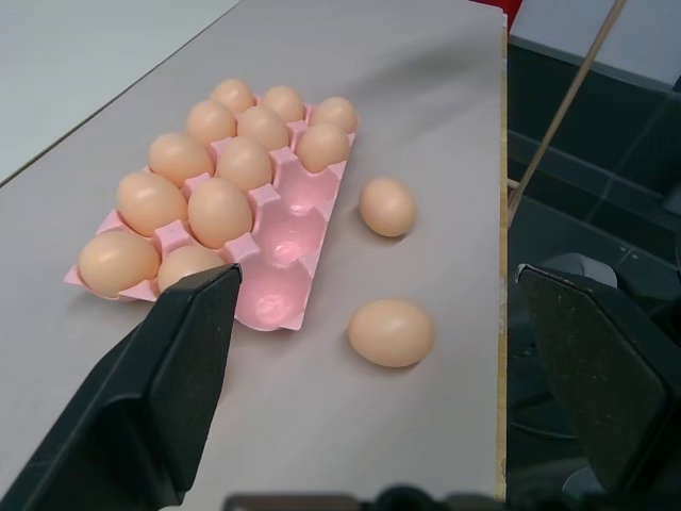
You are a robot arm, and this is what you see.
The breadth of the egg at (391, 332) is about 1.9 inches.
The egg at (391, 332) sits 8.7 inches from the camera.
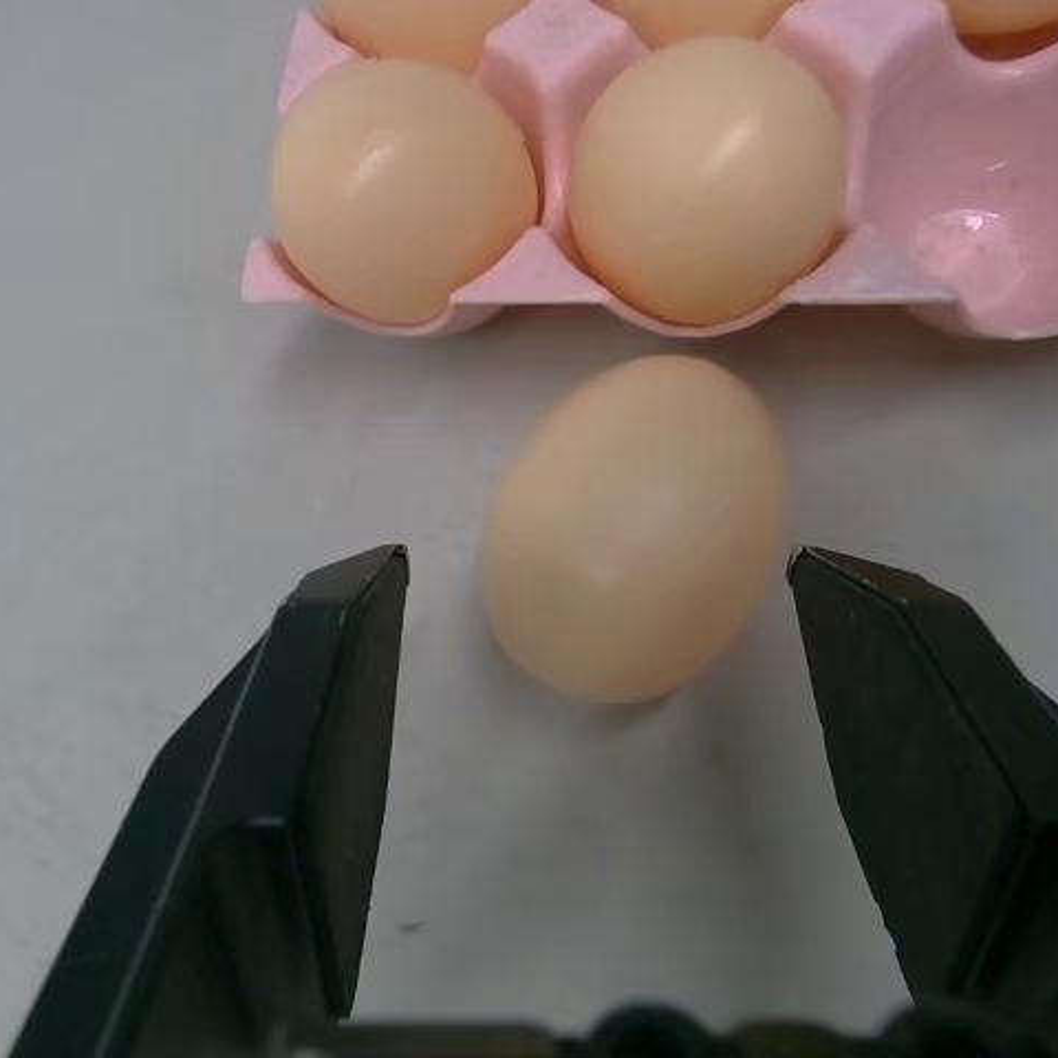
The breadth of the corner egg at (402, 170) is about 1.4 inches.
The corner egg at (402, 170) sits 4.4 inches from the camera.
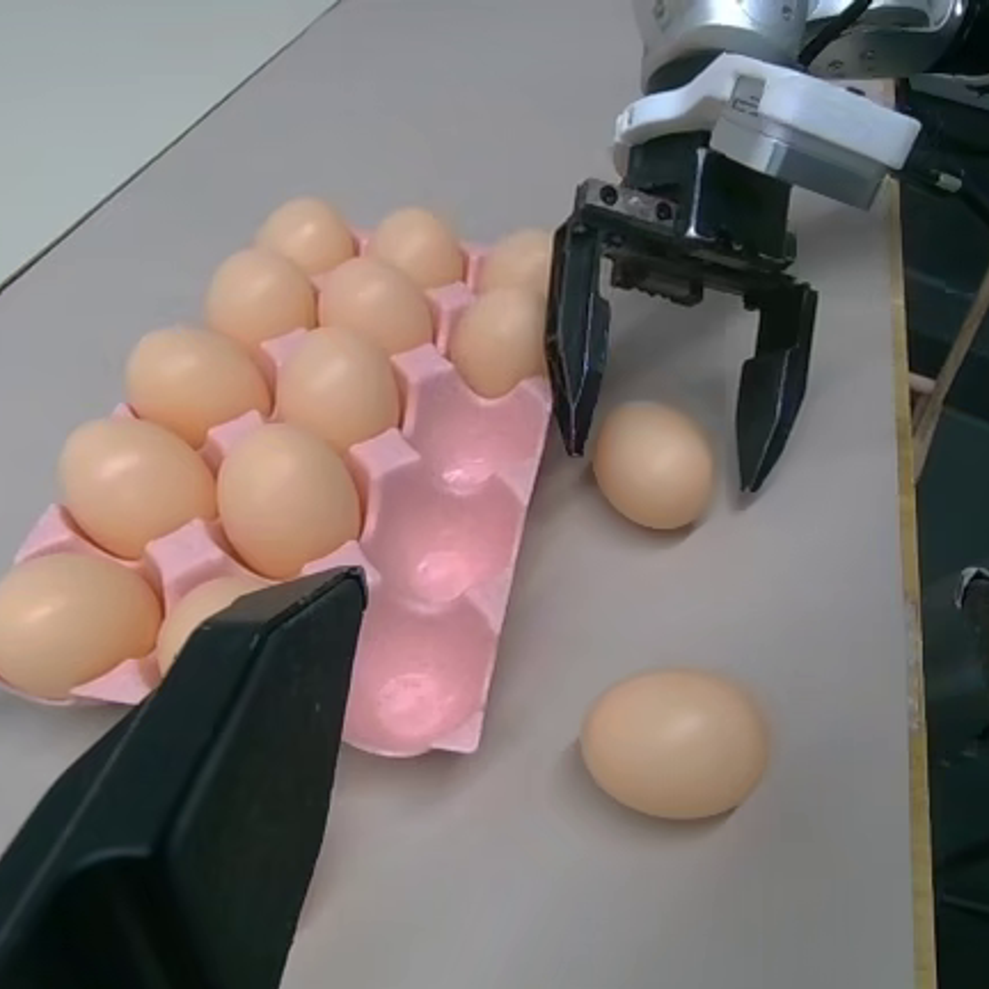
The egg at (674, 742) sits 8.6 inches from the camera.
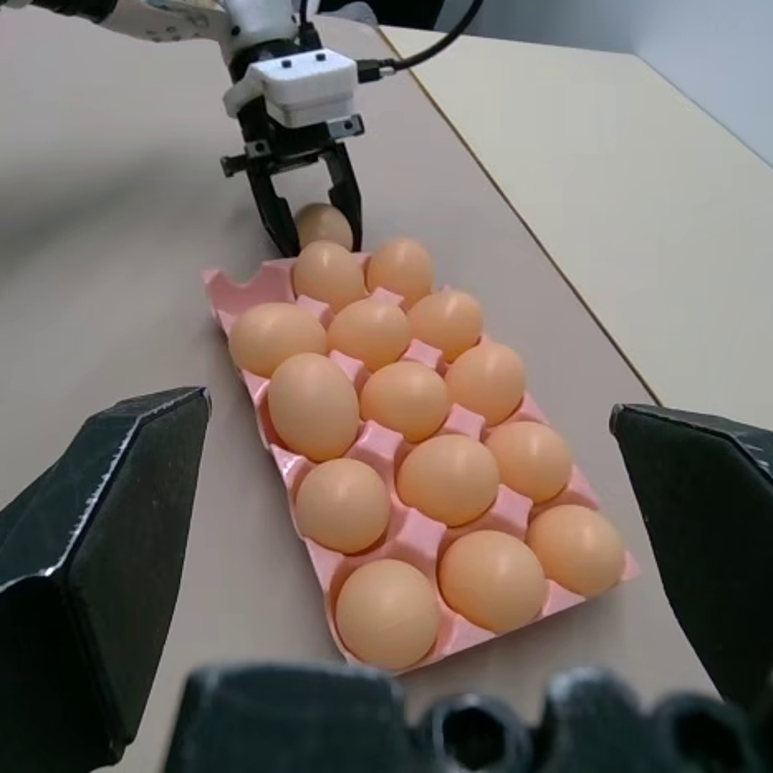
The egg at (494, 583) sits 9.8 inches from the camera.
